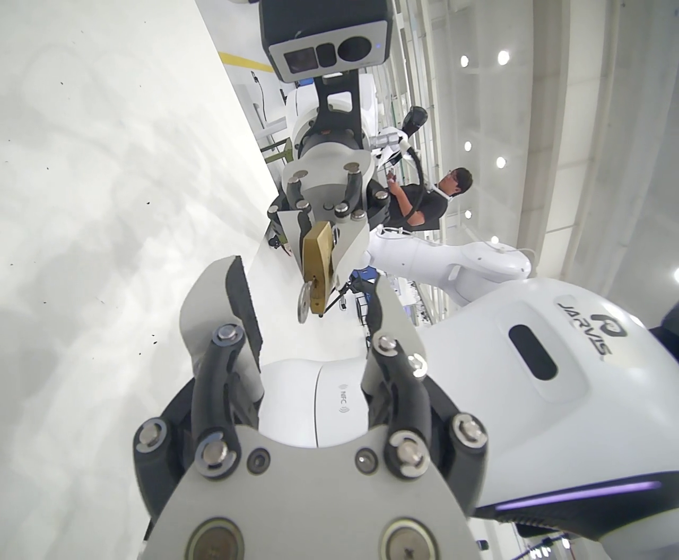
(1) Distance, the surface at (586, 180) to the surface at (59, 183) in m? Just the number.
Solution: 4.86
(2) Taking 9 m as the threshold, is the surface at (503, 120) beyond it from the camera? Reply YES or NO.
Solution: NO
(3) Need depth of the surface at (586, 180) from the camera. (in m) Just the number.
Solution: 3.08
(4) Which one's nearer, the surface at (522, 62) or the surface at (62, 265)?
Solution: surface at (62, 265)
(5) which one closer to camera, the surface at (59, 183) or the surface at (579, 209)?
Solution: surface at (59, 183)
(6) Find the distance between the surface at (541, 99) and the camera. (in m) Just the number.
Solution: 3.15
